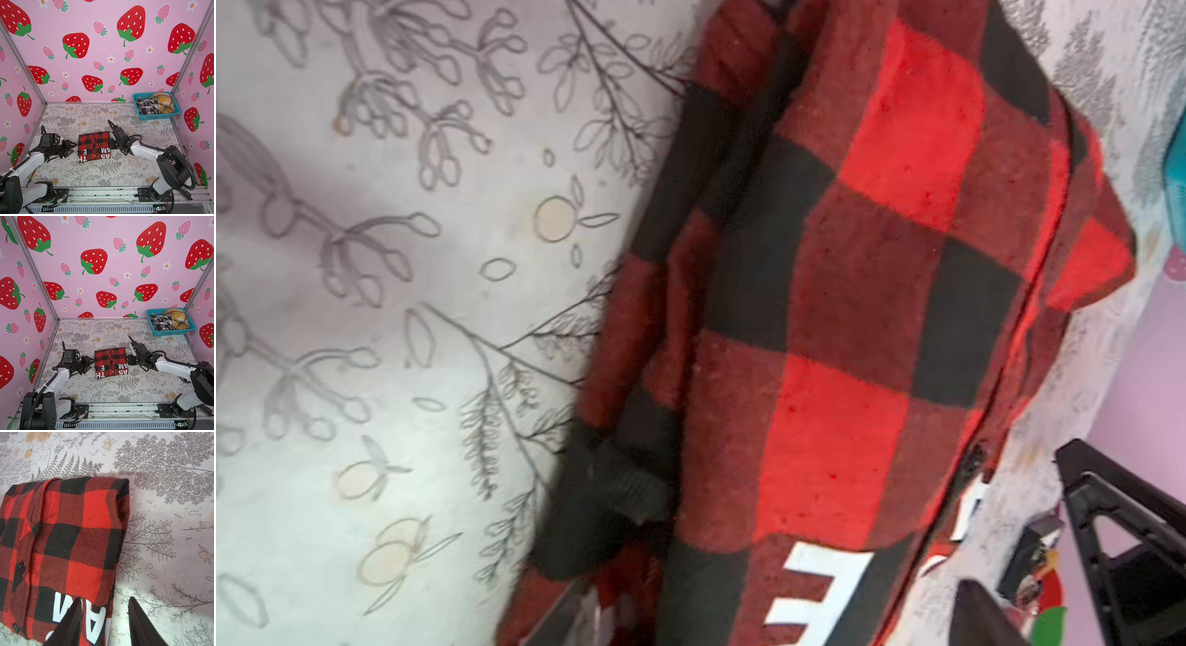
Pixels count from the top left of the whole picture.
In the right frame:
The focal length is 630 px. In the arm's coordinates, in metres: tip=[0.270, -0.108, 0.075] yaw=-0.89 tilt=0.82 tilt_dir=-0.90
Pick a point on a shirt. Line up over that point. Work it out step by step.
Shirt: at (859, 265)
Going straight down, the gripper lands at: (547, 391)
Offset right in the image: about 0.058 m
Offset up in the image: about 0.019 m
Image right, in the arm's axes = (cos(yaw), sin(yaw)) = (cos(-0.89), sin(-0.89)) = (0.629, -0.777)
Image up, in the arm's axes = (-sin(yaw), cos(yaw)) = (0.777, 0.629)
Move = offset right * image right + offset up * image up = 0.058 * (0.629, -0.777) + 0.019 * (0.777, 0.629) = (0.051, -0.033) m
Goal = tip + move = (0.270, -0.108) + (0.051, -0.033) = (0.321, -0.141) m
Distance to move = sqrt(0.051^2 + (-0.033)^2) = 0.061 m
Lined up to begin with (within 0.02 m)? 0.061 >= 0.02, so no
